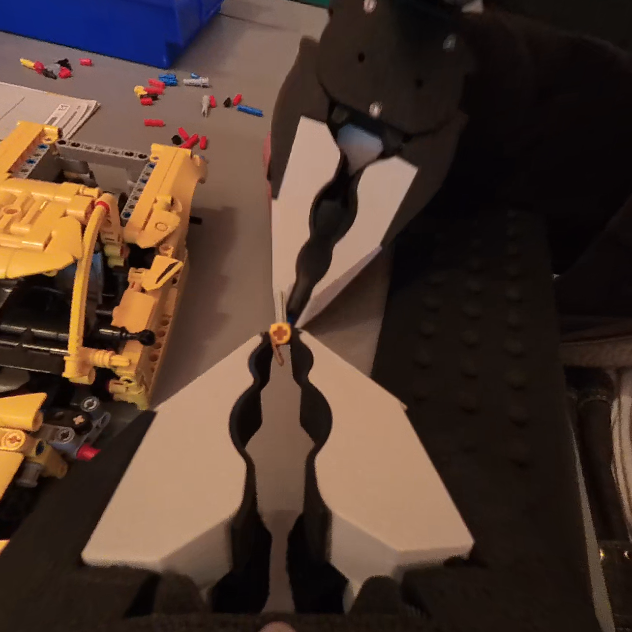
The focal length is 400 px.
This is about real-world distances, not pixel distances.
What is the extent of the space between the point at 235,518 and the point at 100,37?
499mm

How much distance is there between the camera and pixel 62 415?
6.04 inches

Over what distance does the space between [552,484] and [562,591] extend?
0.139 meters

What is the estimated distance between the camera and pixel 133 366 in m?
0.164

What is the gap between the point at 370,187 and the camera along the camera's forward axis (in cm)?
21.5

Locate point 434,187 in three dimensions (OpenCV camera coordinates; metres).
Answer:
(0.058, -0.062, 0.218)

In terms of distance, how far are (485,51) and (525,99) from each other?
40 millimetres

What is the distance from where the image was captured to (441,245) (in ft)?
0.936

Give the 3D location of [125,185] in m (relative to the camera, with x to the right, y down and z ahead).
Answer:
(-0.142, -0.093, 0.297)

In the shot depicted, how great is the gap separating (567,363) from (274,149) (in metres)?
0.267

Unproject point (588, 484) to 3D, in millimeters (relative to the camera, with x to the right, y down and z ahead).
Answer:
(167, 106, 245)

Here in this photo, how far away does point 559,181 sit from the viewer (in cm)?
30.7

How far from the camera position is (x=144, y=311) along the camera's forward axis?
18.1 cm

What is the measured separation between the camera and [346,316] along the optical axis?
255mm

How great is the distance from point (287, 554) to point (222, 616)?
0.127 m

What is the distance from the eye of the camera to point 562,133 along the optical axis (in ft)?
0.973

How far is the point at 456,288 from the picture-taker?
0.838ft
